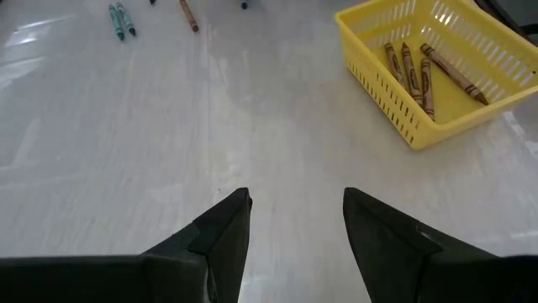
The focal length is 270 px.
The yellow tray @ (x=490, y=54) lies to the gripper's right.
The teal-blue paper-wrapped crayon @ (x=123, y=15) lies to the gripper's left.
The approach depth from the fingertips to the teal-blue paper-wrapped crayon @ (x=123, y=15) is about 35 centimeters.
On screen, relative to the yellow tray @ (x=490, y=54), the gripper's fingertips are lower.
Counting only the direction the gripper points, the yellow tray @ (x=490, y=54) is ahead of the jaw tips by 16 centimeters.
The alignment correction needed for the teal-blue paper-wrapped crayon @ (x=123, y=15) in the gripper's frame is 23 centimeters left and 11 centimeters up.
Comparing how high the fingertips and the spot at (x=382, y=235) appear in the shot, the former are higher.
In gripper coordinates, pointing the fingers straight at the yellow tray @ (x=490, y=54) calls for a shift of 18 centimeters right and 6 centimeters up.
